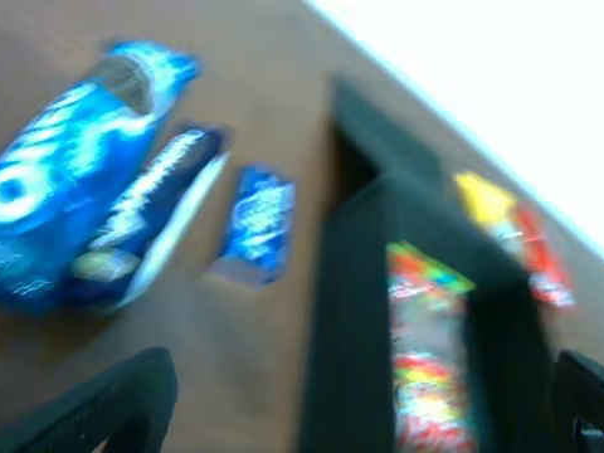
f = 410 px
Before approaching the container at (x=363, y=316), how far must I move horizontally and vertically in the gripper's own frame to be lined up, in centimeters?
right 0.3 and down 7.8
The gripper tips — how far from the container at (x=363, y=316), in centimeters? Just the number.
14.2
